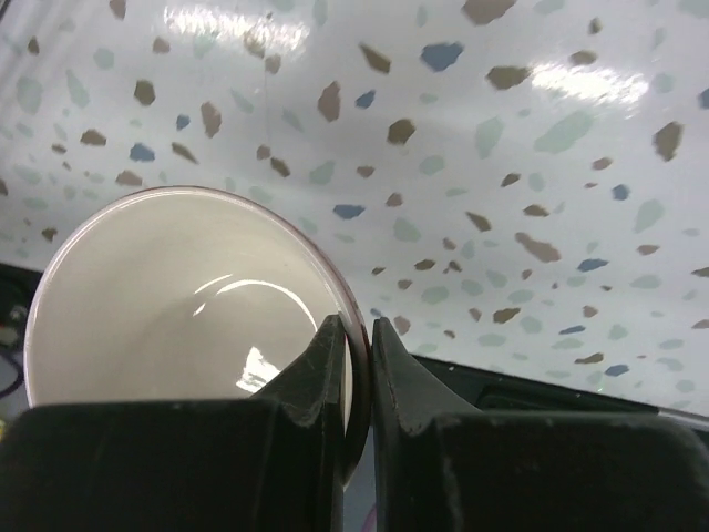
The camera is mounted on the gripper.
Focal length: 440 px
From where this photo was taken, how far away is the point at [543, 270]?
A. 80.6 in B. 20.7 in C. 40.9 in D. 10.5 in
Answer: D
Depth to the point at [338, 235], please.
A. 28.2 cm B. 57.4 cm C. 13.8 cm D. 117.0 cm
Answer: A
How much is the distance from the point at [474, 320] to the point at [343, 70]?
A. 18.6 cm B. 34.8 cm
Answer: A
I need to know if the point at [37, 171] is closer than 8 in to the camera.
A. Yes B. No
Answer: B
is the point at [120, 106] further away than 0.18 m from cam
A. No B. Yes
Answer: B
